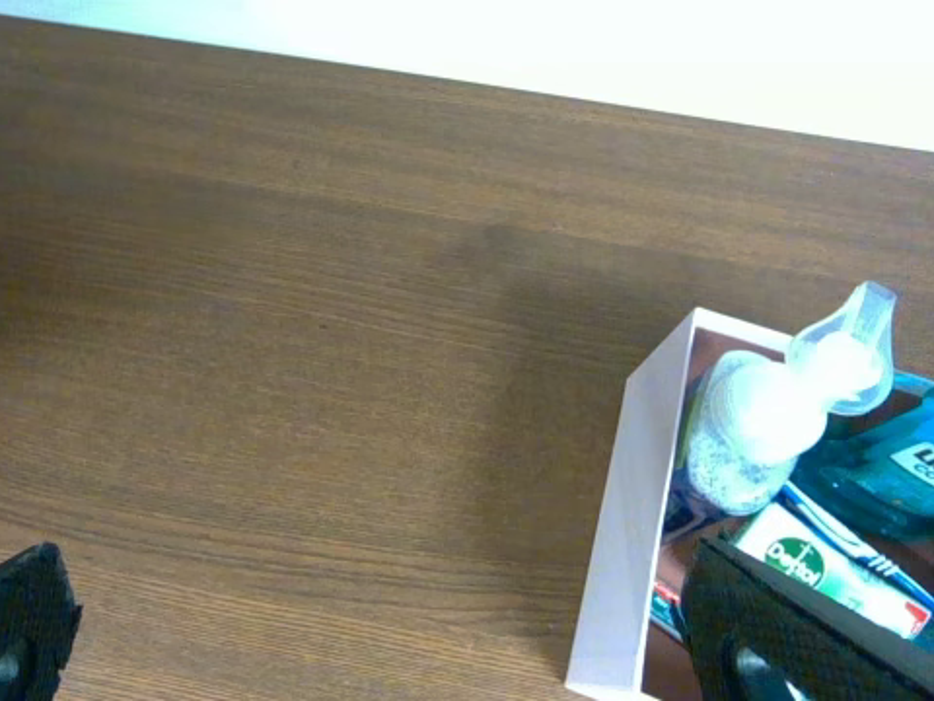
The arm's lateral step to align the jaws with the teal bottle at (907,478) is 269 mm to the right.
Right now, the toothbrush at (824,524) is 349 mm from the gripper tips.
The teal bottle at (907,478) lies ahead of the gripper tips, along the gripper axis, by 190 mm.
